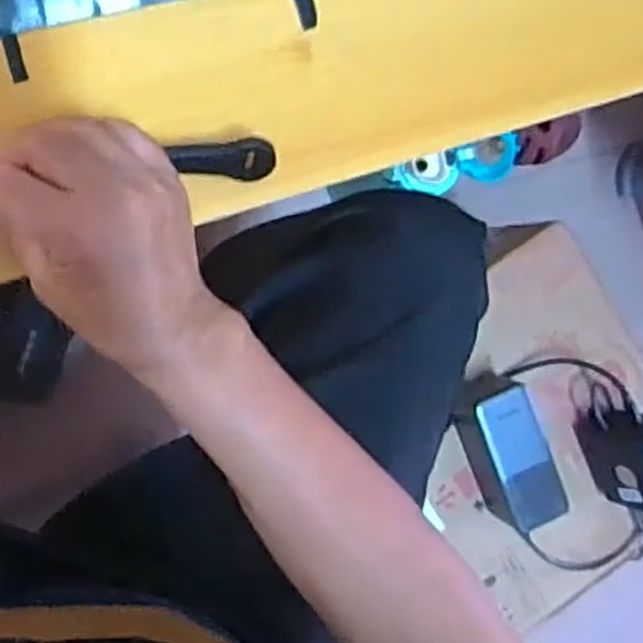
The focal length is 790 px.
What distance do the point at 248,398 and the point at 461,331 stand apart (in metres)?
0.177

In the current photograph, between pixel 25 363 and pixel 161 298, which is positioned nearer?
pixel 161 298

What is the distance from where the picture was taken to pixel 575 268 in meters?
0.797

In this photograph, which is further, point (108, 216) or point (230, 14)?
point (230, 14)

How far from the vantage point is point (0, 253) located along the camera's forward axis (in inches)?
14.98

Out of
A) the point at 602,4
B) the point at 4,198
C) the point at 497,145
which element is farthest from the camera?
the point at 497,145

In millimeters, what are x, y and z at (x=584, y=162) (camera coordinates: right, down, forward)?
(320, -202, 1085)

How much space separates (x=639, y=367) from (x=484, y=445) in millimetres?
177

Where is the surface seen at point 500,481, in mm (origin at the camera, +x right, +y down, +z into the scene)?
(151, 142, 749)

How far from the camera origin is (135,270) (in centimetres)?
34.9

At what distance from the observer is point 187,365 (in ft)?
1.228

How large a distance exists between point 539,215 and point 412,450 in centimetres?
68.3

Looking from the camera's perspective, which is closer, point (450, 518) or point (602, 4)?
point (602, 4)

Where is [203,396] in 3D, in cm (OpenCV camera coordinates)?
(-5.8, 3.6, 38.0)

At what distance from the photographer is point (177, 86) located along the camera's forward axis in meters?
0.414

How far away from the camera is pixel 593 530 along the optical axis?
32.49 inches

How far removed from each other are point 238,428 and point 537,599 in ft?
1.774

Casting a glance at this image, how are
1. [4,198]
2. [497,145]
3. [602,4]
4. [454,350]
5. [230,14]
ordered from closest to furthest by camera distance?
1. [4,198]
2. [230,14]
3. [602,4]
4. [454,350]
5. [497,145]

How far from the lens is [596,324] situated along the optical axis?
0.816 meters

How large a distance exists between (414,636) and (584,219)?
2.732 feet

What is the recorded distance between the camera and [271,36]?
427 mm

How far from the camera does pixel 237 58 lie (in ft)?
1.385

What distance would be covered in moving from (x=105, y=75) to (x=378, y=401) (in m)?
0.258
